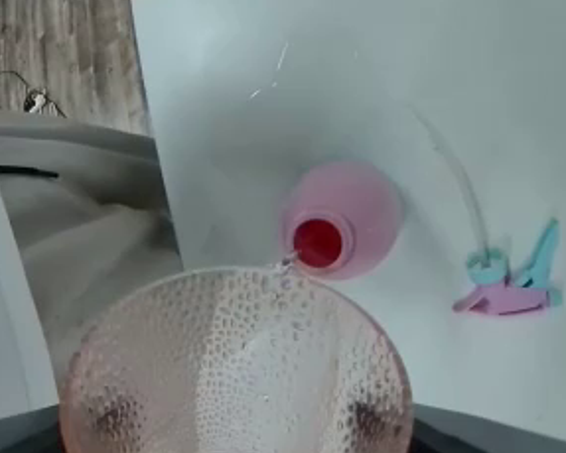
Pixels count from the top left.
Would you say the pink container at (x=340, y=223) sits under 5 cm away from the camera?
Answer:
No.
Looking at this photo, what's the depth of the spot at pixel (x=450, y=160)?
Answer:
Close to 23.6 cm.
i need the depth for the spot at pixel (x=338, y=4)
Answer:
Its depth is about 24.0 cm.
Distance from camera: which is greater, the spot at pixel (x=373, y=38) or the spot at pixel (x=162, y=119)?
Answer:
The spot at pixel (x=162, y=119).
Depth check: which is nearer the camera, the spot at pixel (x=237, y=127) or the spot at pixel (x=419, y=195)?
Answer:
The spot at pixel (x=419, y=195), by the look of it.
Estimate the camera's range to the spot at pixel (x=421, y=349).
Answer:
It's about 26.3 cm away.
